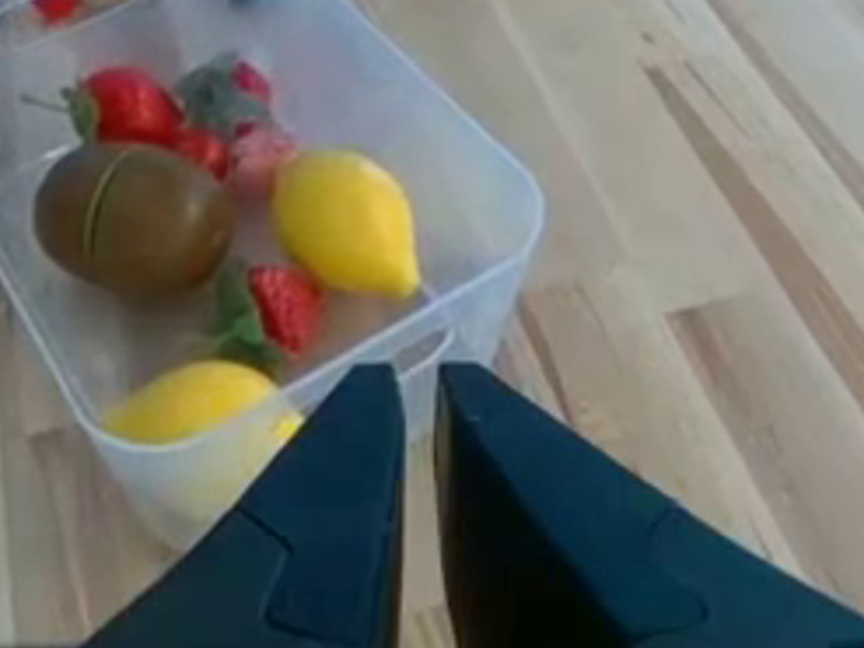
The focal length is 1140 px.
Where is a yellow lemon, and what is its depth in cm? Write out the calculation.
Pixel: (341, 197)
Opposite edges: (274, 224), (411, 224)
Span in the image = 411 - 274 = 137 px
Physical span ~ 4.1 cm
Depth = focal length * physical span / span in the image = 1140 * 4.1 / 137 = 34.1 cm
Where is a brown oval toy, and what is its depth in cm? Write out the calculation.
Pixel: (131, 211)
Opposite edges: (47, 176), (219, 262)
Span in the image = sqrt((219 - 47)**2 + (262 - 176)**2) = 192 px
Physical span ~ 6.2 cm
Depth = focal length * physical span / span in the image = 1140 * 6.2 / 192 = 36.8 cm
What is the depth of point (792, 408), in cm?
36.2
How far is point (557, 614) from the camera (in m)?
0.069
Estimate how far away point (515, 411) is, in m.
0.093
